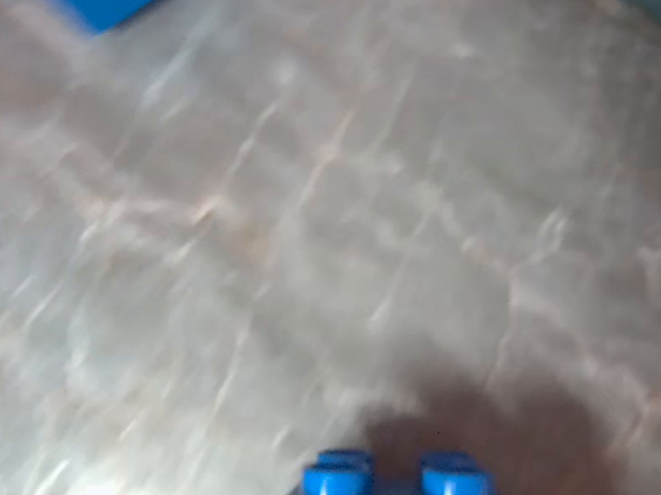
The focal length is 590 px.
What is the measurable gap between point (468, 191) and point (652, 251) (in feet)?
0.114

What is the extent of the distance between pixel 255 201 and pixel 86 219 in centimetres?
3.3

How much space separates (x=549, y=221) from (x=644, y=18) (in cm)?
4.1

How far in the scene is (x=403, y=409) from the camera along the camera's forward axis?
0.103 m

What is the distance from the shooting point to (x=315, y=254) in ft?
0.366

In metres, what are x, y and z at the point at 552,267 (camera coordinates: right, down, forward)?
(0.041, 0.004, 0.104)

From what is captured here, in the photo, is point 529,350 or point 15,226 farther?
point 15,226

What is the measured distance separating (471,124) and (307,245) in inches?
1.47

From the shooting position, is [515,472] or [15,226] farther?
[15,226]

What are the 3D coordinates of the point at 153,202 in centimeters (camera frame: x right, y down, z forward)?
(-3.3, -0.8, 11.9)

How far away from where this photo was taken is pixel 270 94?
11.9 cm

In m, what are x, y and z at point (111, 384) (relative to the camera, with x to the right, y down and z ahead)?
(-0.041, 0.024, 0.113)

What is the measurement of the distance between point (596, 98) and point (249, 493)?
0.093 metres

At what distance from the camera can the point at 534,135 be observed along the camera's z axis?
109 mm

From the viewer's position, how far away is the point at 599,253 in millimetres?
103

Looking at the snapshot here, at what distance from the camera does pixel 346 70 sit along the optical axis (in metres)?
0.117

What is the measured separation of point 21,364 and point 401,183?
79 millimetres

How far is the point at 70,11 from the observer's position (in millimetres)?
113

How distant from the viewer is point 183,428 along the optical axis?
0.358ft

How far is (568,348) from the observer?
3.98 inches
